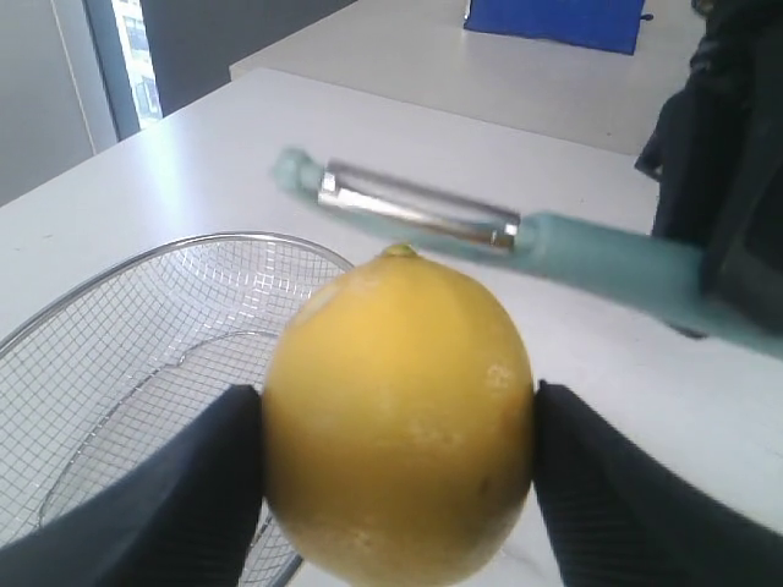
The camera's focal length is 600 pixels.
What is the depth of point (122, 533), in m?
0.07
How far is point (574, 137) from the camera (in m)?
0.74
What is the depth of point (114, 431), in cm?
36.8
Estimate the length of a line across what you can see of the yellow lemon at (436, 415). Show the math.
Actual size: about 4.9 cm
Edges: (263, 415), (532, 415)
Size in the image = 532 - 263 = 269 px
